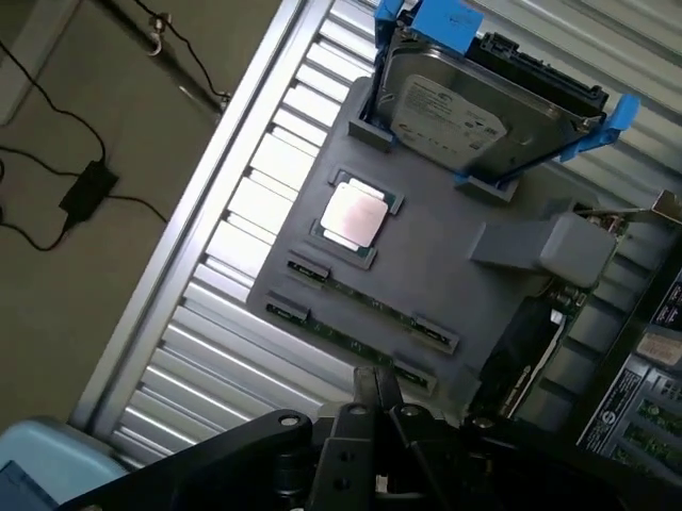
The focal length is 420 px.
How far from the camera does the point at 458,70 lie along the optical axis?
186 mm

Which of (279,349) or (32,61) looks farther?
(32,61)

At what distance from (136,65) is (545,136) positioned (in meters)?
1.248

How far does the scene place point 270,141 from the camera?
0.335 meters

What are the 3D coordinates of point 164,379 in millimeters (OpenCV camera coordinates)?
(-145, 98, 344)

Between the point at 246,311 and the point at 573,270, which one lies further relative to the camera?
the point at 246,311

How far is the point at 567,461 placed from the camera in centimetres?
8.6

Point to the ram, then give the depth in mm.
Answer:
[341, 339], 334 mm

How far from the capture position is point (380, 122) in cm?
29.8

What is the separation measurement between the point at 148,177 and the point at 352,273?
3.347ft

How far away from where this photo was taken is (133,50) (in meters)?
1.147

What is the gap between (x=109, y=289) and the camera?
1181mm

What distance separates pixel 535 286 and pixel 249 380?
0.242 m

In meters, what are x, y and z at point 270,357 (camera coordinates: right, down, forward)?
(-0.057, 0.079, 0.342)

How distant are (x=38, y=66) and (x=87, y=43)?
0.483 ft

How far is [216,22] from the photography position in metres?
1.146

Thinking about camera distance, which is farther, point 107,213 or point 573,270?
point 107,213

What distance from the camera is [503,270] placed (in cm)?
33.1
